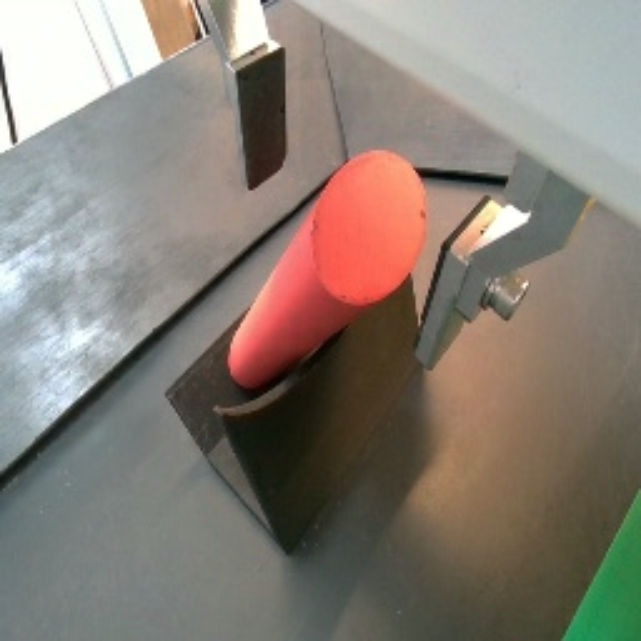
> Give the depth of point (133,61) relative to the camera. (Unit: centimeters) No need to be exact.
Around 49cm.
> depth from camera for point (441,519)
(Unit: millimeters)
It's 178mm away.
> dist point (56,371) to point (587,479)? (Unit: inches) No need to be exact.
approx 15in
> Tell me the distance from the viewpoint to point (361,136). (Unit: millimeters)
Roughly 464mm.
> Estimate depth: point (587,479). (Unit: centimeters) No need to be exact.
It's about 17cm away.
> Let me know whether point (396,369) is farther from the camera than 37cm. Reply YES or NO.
NO
